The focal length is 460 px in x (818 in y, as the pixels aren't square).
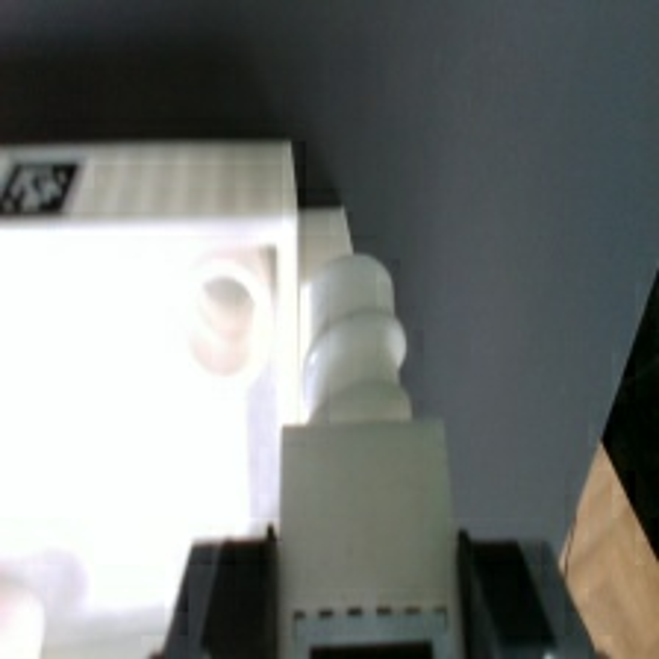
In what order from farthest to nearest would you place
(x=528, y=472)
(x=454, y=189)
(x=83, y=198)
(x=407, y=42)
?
(x=528, y=472)
(x=454, y=189)
(x=407, y=42)
(x=83, y=198)

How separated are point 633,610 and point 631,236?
195.8cm

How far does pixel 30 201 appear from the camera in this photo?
139 mm

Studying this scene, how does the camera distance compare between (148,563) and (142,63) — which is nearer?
(142,63)

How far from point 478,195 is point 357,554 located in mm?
138

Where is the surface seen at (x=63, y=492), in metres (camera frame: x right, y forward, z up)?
(-0.118, 0.204, -0.041)

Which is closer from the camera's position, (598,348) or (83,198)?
(83,198)

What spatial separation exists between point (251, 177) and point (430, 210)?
0.075 metres

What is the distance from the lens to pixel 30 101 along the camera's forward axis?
0.499 feet

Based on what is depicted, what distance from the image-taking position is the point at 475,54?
169mm

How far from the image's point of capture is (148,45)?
0.152m

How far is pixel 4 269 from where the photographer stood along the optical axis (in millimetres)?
165

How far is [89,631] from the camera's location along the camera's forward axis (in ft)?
0.768

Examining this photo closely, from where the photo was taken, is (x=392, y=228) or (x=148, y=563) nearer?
(x=392, y=228)

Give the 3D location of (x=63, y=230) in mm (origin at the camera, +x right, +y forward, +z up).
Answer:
(-78, 134, 15)

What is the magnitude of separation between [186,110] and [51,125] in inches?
1.73

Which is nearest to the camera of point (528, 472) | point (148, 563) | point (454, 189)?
point (454, 189)

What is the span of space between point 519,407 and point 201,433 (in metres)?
0.155

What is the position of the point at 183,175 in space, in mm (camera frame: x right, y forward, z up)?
(-49, 151, 27)

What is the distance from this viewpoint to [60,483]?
0.202 m

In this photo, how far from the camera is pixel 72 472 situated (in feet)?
0.658

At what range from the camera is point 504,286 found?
0.208 meters
